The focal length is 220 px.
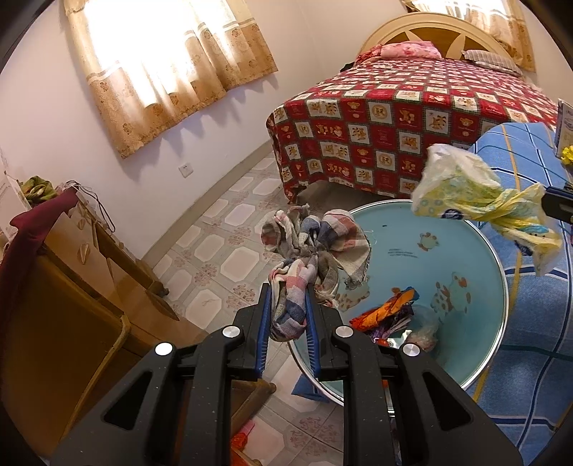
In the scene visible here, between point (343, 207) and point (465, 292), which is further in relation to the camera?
point (343, 207)

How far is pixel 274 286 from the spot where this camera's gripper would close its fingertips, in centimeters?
2.1

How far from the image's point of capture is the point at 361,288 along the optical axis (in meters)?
0.33

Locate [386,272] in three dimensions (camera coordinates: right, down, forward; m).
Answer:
(0.151, 0.056, 0.308)

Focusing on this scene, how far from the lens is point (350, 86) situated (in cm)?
73.3

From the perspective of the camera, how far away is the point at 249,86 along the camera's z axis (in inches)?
61.76

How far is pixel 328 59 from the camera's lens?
6.794 ft

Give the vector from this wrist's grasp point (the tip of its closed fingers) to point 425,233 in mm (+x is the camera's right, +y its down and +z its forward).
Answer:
(172, -37, 105)

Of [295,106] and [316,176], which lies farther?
[316,176]

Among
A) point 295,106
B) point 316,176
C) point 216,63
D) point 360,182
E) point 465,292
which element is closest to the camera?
point 465,292

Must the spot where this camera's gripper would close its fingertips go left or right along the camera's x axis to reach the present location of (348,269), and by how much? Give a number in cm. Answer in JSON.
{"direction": "right", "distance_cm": 4.1}

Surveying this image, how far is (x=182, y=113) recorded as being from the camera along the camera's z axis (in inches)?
46.39

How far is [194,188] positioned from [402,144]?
4.508 feet

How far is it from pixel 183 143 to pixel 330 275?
1.55 m

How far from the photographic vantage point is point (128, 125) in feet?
3.02

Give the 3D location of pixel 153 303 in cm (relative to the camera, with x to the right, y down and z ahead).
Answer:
(-36.8, 18.6, 50.7)

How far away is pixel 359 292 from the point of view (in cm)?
33.3

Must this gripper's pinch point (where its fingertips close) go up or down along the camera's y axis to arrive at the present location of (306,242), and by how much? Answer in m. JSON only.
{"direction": "up", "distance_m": 0.031}

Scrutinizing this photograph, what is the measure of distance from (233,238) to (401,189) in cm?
92.5

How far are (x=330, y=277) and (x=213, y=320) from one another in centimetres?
93.8

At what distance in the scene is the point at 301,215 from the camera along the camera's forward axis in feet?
0.49

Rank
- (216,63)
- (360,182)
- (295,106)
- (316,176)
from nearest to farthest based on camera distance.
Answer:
(295,106)
(360,182)
(316,176)
(216,63)

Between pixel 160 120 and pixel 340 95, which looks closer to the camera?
pixel 340 95

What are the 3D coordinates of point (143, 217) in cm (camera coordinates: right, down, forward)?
(-95.0, -12.3, 123.5)

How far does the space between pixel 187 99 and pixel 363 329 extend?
155.0 centimetres

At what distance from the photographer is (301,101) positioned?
2.532 ft

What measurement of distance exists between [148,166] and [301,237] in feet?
4.74
